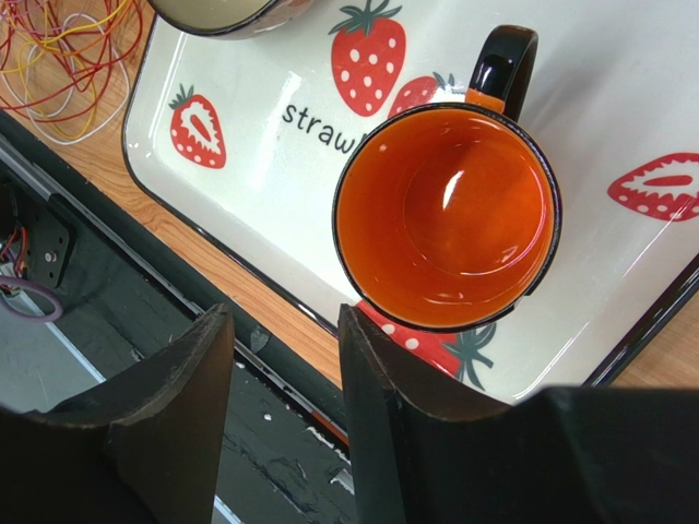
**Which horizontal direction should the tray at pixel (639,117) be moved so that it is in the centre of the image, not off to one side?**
left

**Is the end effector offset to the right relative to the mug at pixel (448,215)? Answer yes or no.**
No

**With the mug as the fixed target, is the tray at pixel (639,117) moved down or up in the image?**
down

